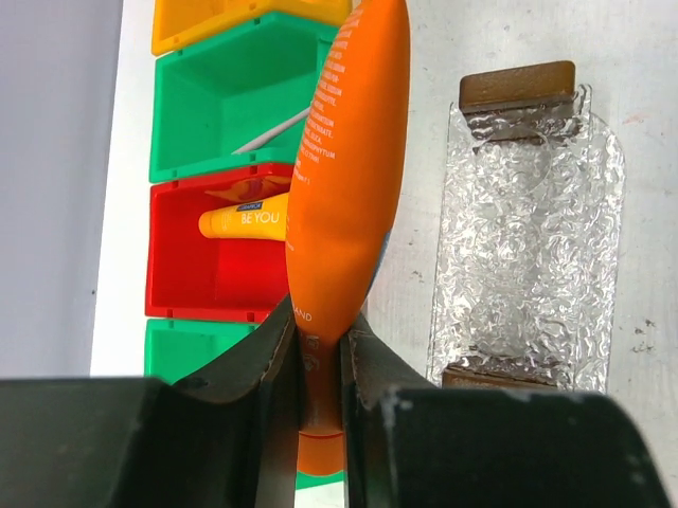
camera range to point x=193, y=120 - 41.0 centimeters
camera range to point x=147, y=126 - 51.0 centimeters
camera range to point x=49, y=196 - 52.7 centimeters
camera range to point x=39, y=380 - 3.4 centimeters
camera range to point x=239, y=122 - 43.1 centimeters
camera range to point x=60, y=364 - 54.9 centimeters
